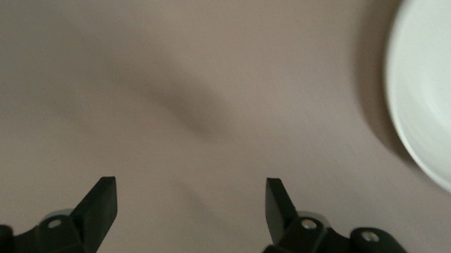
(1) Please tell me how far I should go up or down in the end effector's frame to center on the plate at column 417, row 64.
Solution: Up by 2.9 inches.
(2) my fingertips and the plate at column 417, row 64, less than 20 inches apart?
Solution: Yes.
